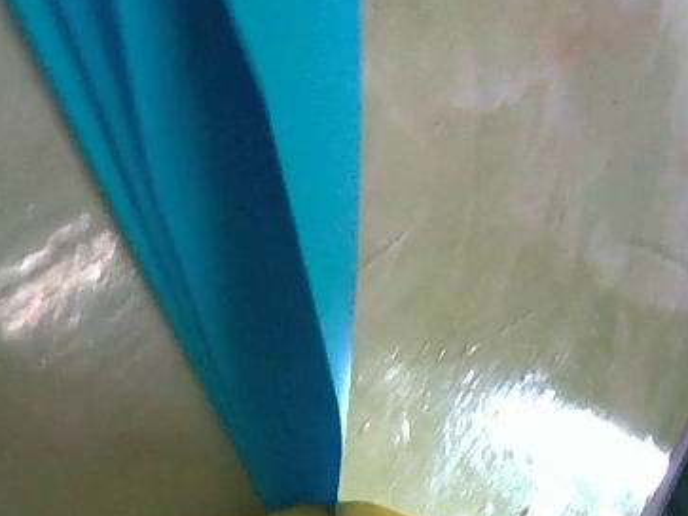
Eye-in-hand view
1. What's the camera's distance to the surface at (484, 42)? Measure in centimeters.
11.0 cm
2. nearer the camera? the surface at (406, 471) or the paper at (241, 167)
The paper at (241, 167)
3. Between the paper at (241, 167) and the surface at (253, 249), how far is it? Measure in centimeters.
0.9 cm
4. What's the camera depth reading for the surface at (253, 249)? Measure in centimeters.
7.8 cm
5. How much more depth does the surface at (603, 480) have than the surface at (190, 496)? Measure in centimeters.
11.9 cm
